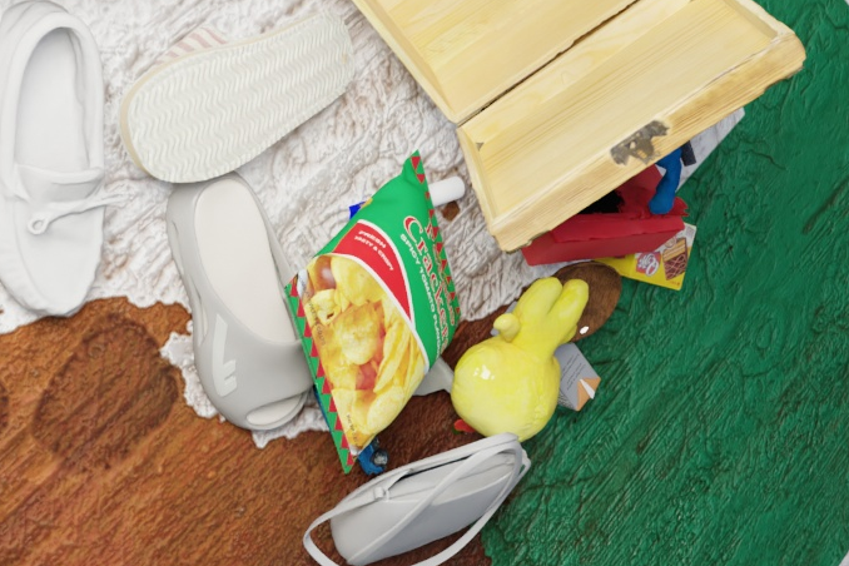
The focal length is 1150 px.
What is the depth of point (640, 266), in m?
1.353
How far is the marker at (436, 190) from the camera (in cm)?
115.4
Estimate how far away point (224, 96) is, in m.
0.962
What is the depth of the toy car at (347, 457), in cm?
113.7
